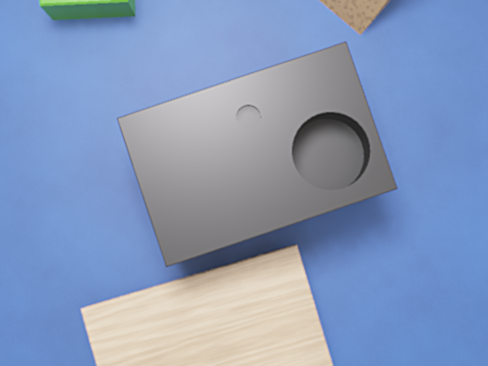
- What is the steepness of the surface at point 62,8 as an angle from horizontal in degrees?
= 89
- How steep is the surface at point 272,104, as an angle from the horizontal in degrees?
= 0
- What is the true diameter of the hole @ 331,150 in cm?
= 4.0
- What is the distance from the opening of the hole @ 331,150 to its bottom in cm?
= 2.6
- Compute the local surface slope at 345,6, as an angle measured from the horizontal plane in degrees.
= 53
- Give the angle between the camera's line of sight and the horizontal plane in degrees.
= 86
